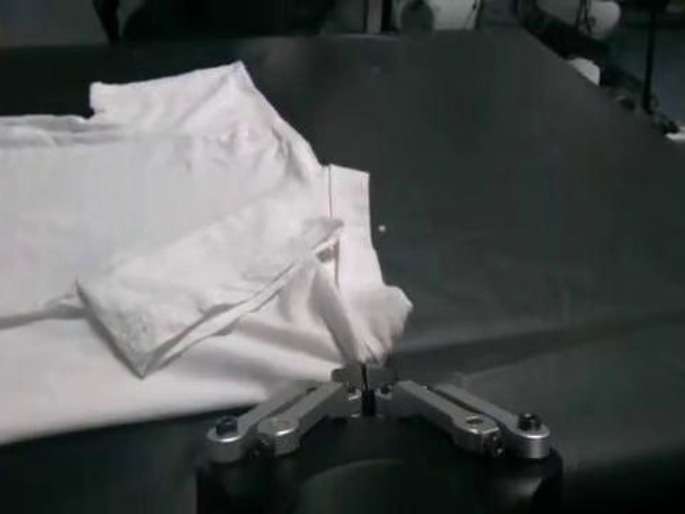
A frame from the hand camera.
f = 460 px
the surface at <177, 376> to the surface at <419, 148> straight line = 287 mm.
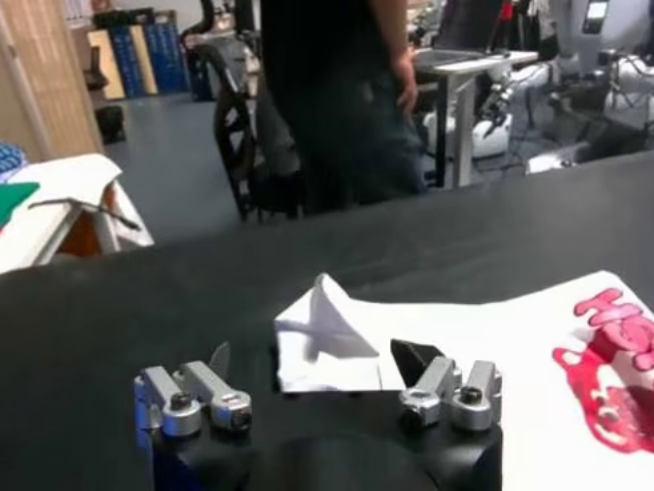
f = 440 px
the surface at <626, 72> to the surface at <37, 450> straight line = 1728 mm.
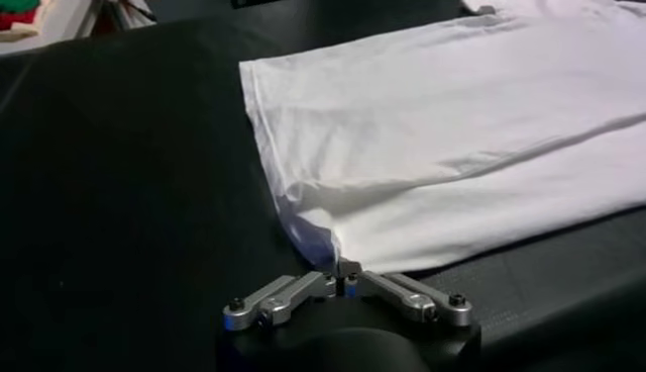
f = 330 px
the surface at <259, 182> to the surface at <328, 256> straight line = 100 mm.
